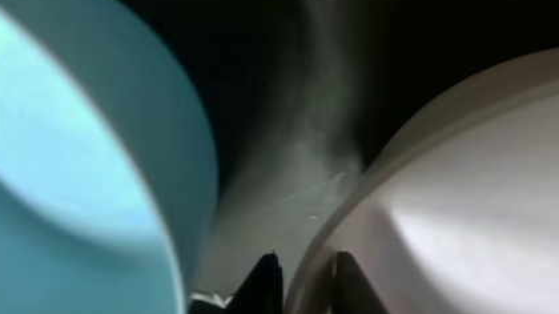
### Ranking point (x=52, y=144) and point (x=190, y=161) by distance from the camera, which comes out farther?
point (x=52, y=144)

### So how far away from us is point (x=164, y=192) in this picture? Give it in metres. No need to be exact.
0.08m

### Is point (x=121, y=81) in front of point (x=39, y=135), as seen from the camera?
yes

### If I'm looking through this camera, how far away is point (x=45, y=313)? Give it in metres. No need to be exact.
0.14m

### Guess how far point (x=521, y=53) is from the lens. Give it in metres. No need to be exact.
0.09m

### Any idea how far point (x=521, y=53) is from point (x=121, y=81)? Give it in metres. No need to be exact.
0.08m

